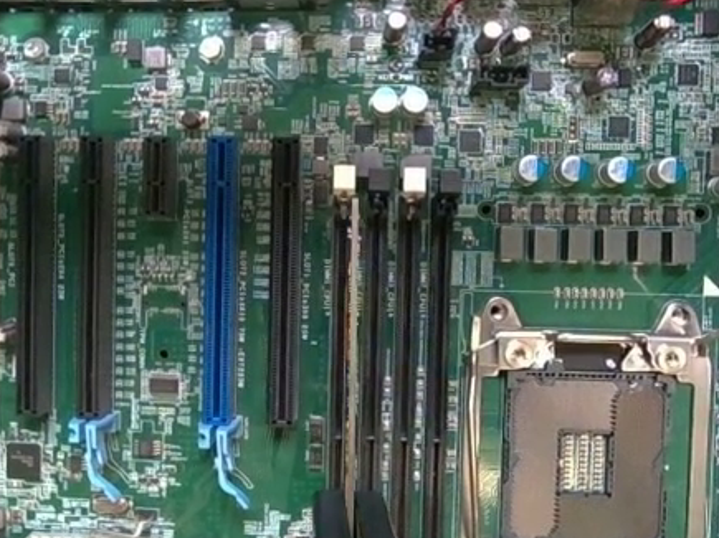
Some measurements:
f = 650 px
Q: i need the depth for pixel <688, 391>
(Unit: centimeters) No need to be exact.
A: 22 cm
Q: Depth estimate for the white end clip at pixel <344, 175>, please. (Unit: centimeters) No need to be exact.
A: 19 cm
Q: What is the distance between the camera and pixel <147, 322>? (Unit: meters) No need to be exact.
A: 0.21 m
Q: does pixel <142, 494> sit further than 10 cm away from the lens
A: yes
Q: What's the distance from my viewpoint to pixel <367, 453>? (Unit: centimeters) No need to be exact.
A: 21 cm
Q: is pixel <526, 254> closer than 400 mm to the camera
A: yes
